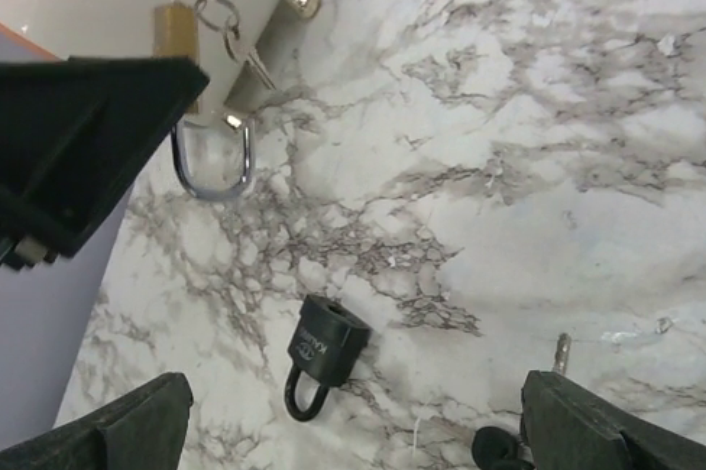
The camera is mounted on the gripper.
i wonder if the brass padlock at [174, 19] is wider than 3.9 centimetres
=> no
